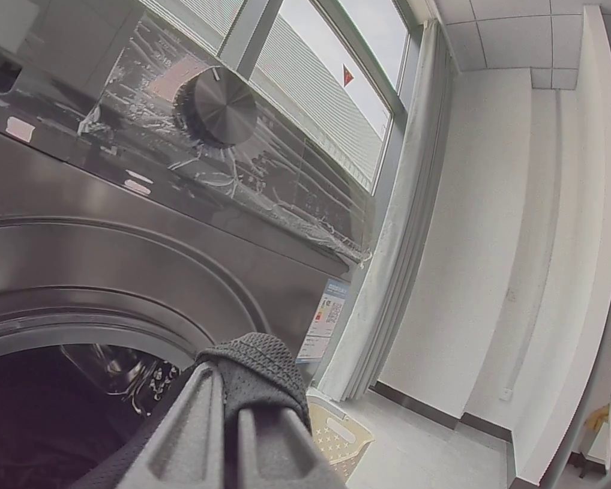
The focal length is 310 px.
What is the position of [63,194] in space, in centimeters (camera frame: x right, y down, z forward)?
(-13.9, -2.6, 14.3)

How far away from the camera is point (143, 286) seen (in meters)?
0.208

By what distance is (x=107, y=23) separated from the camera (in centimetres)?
13.1

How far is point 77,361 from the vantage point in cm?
42.2

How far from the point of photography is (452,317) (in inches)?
90.45

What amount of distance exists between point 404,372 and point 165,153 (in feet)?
8.378

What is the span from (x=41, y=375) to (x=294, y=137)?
50.3 centimetres

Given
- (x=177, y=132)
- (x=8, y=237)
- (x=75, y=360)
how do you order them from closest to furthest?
(x=8, y=237)
(x=177, y=132)
(x=75, y=360)

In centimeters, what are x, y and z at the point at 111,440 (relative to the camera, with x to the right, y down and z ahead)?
(-23.3, 27.0, 32.6)

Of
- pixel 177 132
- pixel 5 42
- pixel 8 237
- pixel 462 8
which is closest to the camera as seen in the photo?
pixel 5 42

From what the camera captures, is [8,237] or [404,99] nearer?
[8,237]

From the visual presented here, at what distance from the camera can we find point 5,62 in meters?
0.092

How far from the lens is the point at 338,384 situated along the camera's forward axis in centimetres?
187.4

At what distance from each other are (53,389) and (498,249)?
8.609 feet

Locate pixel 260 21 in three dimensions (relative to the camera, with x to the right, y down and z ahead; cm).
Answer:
(-12.7, -80.3, 94.6)

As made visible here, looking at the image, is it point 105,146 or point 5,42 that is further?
point 105,146

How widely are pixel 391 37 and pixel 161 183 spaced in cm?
244.8

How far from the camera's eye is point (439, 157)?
2411mm

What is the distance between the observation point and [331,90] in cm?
153.7

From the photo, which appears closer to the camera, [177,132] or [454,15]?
[177,132]

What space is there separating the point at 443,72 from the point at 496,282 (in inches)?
65.44

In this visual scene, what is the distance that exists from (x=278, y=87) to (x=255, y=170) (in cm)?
114.4

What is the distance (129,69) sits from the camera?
0.149 metres
